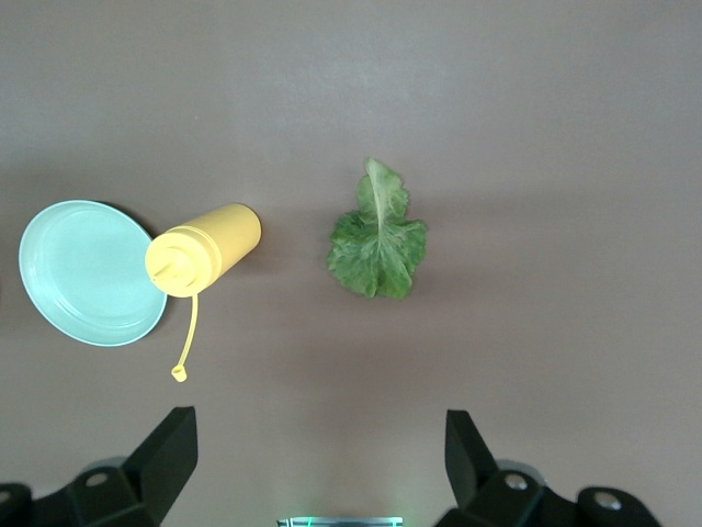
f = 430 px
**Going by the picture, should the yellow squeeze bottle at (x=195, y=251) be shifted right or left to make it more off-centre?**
left

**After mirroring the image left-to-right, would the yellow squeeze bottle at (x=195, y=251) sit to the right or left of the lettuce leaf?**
right

